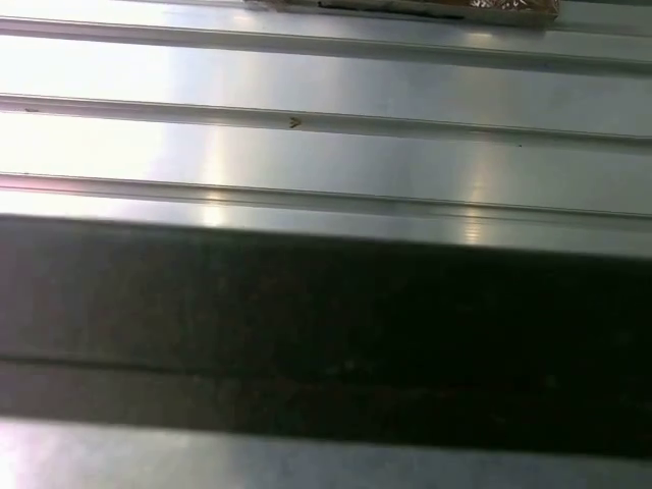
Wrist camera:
So how far away from us is the point at column 447, row 41 in this picture? Report lengths in cm. Digits only.

20.5

Depth reading at the point at column 604, row 102? Report lengths in cm. Digits only.

20.6

Camera distance of the point at column 347, row 130? Report lengths in cm. Digits only.

20.6

How far does the camera sit from the point at column 141, row 82? Report lengths in cm. Digits only.

20.2

Estimate the true distance between the point at column 609, row 184 and the point at column 141, row 82. Report lengths in cm. Digits only.

24.2

